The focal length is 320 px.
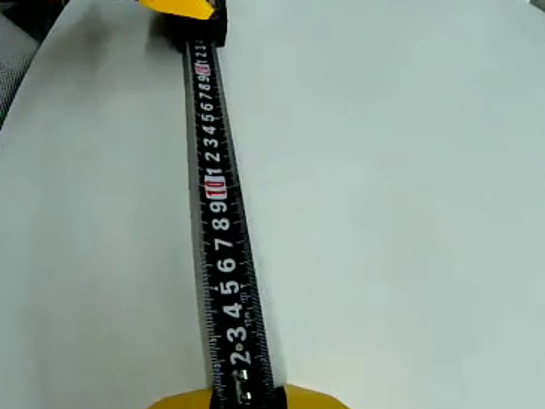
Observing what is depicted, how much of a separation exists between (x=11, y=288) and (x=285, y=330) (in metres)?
0.154

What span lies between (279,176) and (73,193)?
0.119m

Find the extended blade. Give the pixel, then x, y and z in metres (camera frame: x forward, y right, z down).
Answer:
(221, 212), at (0.141, -0.023, 0.004)

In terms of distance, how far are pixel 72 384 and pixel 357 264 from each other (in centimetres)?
15.2

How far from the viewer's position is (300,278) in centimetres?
14.2

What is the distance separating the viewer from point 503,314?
13.6 centimetres

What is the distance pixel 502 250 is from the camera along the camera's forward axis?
153 mm

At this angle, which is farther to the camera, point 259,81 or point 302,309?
point 259,81

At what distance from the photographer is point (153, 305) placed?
0.435 ft

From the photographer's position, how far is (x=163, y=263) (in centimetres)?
14.2

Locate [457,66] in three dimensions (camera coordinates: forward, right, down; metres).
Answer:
(0.229, 0.167, -0.126)

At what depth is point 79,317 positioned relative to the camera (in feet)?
0.415

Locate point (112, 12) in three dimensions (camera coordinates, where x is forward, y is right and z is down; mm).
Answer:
(258, -161, -207)

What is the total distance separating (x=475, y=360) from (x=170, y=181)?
18.9 cm

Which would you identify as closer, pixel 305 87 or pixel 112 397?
pixel 112 397

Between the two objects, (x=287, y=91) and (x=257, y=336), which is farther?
(x=287, y=91)

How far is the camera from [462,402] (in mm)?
115

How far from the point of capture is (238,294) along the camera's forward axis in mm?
121
